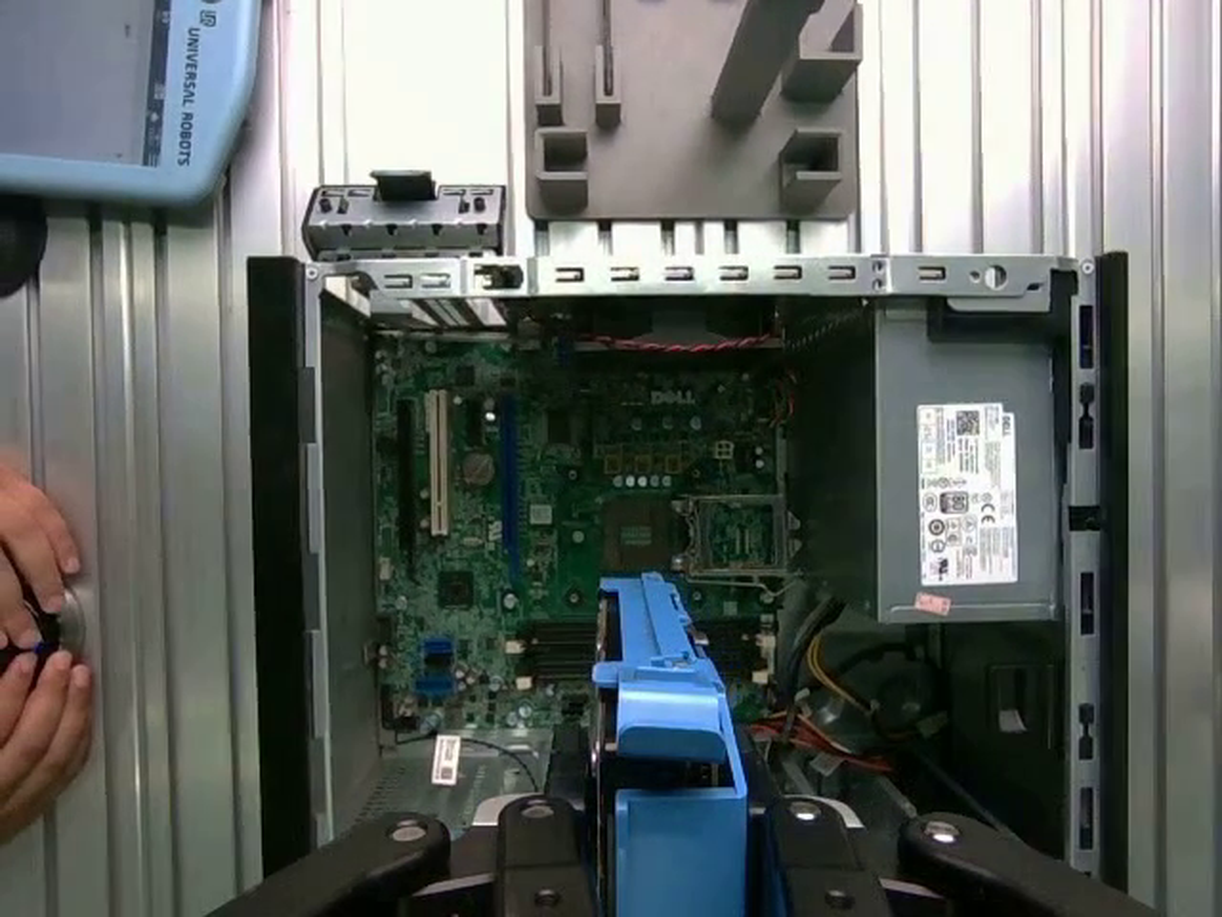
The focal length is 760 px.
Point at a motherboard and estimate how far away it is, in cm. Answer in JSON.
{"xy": [545, 469], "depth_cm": 46.1}
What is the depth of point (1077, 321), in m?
0.32
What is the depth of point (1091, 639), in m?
0.32
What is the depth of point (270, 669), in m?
0.30
